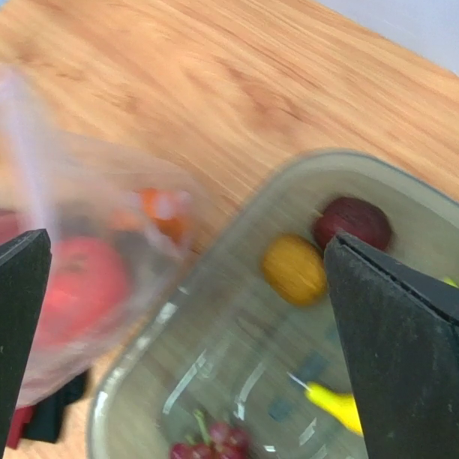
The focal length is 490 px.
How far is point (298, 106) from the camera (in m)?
0.55
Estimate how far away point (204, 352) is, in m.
0.47
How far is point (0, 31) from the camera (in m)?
0.69
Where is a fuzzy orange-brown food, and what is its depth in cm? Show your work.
Position in the image: (293, 270)
Edge pixels: (270, 244), (322, 296)
Size in pixels = √((322 - 270)² + (296 - 244)²) = 74 px
True size ≈ 6.5 cm
Distance = focal length × true size / size in pixels = 490 × 6.5 / 74 = 43.0 cm
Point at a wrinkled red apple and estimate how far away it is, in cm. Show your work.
Position in the image: (353, 216)
Edge pixels: (315, 222), (390, 224)
Size in pixels = √((390 - 315)² + (224 - 222)²) = 75 px
True size ≈ 6.4 cm
Distance = focal length × true size / size in pixels = 490 × 6.4 / 75 = 41.8 cm
